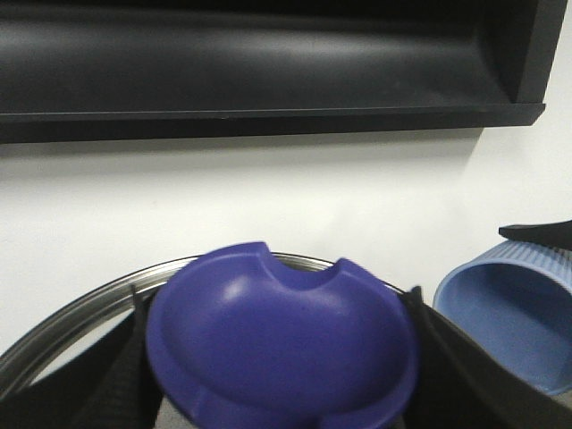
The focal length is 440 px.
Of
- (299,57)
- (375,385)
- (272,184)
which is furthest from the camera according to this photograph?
(272,184)

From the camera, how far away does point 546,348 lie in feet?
0.922

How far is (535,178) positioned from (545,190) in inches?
1.04

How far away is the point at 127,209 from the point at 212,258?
0.336 m

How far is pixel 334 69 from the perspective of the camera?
1.313 ft

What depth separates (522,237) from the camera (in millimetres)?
291

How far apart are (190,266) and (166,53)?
29.2cm

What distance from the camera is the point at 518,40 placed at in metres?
0.424

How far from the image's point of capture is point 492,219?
560mm

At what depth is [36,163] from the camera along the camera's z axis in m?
0.386

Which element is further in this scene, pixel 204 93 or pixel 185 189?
pixel 185 189

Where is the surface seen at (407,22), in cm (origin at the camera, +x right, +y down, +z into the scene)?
(11.8, -16.9, 43.0)

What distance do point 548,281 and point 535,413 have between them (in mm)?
266

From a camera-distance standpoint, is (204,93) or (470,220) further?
(470,220)

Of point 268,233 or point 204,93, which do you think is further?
point 268,233

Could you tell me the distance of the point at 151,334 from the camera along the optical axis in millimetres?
89

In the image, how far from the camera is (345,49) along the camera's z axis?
407 mm

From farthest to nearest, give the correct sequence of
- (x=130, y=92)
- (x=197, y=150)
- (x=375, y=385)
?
(x=197, y=150)
(x=130, y=92)
(x=375, y=385)

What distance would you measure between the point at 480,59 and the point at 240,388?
1.476 feet

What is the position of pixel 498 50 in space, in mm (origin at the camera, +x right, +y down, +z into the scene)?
(211, -146, 444)

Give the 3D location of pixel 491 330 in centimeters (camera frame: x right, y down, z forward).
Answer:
(13.6, 8.9, 29.5)

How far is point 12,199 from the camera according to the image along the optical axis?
38.9 cm

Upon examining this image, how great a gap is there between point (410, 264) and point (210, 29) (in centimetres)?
35.7
